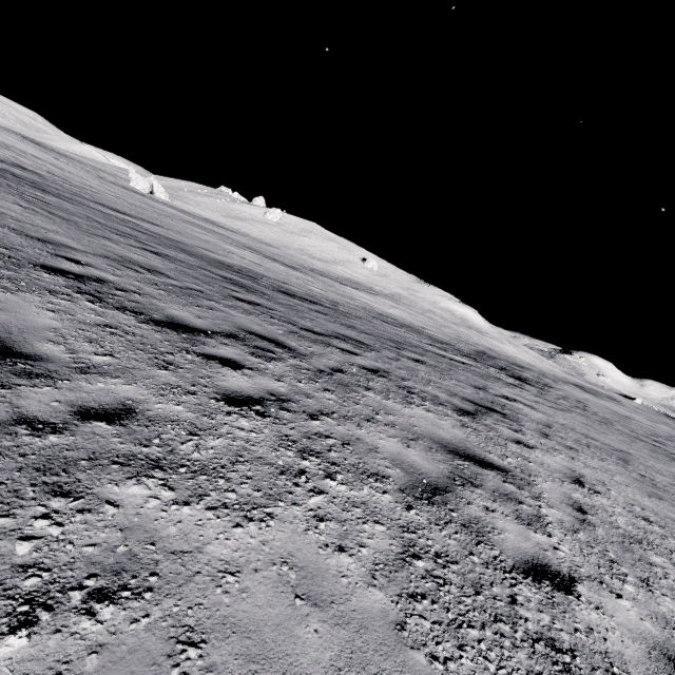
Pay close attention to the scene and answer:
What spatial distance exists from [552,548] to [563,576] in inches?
15.1

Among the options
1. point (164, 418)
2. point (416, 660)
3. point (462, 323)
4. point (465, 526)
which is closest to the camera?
point (416, 660)

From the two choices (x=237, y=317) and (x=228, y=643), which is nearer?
(x=228, y=643)

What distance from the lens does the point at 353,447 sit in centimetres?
373

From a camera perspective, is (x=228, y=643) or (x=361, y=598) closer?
(x=228, y=643)

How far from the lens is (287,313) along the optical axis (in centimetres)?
983

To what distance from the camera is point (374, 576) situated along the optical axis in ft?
7.18

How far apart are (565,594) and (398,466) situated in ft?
5.54

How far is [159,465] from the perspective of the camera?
92.2 inches

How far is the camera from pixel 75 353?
3.26 m

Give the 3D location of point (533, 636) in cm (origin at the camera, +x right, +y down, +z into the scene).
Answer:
(130, 199, 224)

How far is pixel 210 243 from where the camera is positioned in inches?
910

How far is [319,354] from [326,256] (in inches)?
2424

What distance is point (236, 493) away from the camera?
2389 mm

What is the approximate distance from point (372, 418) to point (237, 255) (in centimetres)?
2021

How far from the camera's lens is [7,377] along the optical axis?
2.57m

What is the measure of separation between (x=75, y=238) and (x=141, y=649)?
9271mm

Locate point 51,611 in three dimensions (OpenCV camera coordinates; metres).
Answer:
(-1.16, 1.11, 1.37)

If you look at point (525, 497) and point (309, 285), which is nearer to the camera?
point (525, 497)

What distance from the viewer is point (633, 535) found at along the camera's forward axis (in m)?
4.54

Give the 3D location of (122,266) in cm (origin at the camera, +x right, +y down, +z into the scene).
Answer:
(-465, -154, 732)

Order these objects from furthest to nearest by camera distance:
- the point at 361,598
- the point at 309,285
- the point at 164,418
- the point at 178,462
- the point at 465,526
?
the point at 309,285 > the point at 465,526 > the point at 164,418 > the point at 178,462 > the point at 361,598

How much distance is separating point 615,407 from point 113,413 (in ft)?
135
